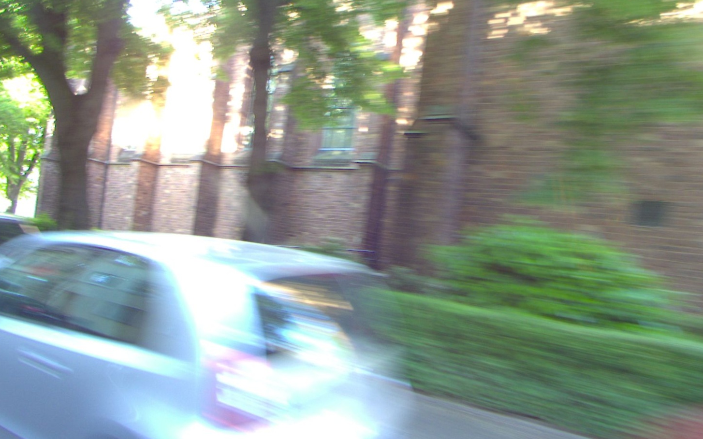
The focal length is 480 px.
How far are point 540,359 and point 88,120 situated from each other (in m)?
11.5

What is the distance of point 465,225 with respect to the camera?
13.0m

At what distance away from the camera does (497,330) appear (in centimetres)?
507

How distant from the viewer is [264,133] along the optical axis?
8.48 metres

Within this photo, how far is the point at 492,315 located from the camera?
4935 millimetres

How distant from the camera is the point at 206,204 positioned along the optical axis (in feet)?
79.8

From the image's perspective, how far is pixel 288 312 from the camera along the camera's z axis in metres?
3.15

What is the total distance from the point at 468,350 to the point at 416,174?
9.37 meters

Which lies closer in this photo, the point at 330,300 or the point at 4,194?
the point at 330,300

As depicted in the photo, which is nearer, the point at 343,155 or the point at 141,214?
the point at 343,155

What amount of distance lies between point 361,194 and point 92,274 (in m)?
16.8

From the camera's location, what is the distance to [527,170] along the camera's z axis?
40.7 feet

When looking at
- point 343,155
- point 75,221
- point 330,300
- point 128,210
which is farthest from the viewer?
point 128,210

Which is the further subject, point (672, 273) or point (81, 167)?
point (81, 167)

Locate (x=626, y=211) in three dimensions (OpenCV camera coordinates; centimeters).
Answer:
(634, -17, 1116)

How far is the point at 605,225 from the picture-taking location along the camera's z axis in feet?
37.2

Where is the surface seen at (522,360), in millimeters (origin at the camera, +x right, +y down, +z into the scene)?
(1685, 1335, 4629)

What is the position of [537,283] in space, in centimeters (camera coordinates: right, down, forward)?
(214, 72, 549)

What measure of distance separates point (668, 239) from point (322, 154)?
564 inches

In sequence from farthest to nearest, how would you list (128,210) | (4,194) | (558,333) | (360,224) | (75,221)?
(4,194)
(128,210)
(360,224)
(75,221)
(558,333)

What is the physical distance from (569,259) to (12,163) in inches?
1998

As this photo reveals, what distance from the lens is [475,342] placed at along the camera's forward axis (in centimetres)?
496

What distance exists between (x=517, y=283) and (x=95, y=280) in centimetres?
473
